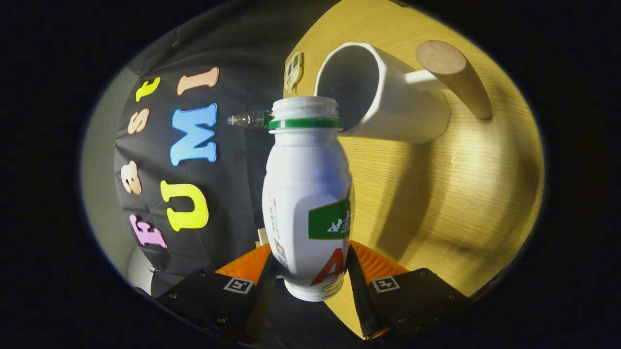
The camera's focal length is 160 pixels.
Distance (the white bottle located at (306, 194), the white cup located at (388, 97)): 7.8 cm
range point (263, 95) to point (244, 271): 90.4 cm
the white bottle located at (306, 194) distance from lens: 7.6 cm
